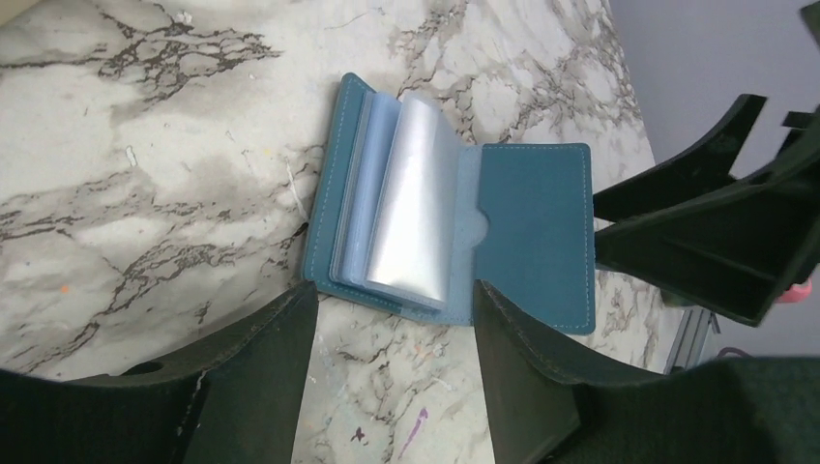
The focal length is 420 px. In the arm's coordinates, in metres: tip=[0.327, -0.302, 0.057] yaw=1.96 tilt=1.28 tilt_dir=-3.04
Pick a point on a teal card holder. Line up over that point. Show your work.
Teal card holder: pixel (522, 246)
Spot straight below the gripper: (339, 299)
Gap right in the image ~ 0.079 m
Gap up in the image ~ 0.029 m
Image right, in the arm's axes = (cos(yaw), sin(yaw)) = (cos(1.96), sin(1.96)) = (-0.379, 0.925)
Image up, in the arm's axes = (-sin(yaw), cos(yaw)) = (-0.925, -0.379)
Move = gap right * image right + gap up * image up = 0.079 * (-0.379, 0.925) + 0.029 * (-0.925, -0.379) = (-0.057, 0.062) m
Goal = tip + move = (0.327, -0.302) + (-0.057, 0.062) = (0.270, -0.240) m
Distance to move = sqrt((-0.057)**2 + 0.062**2) = 0.084 m
Lined up before the move (within 0.02 m)? 0.084 >= 0.02, so no
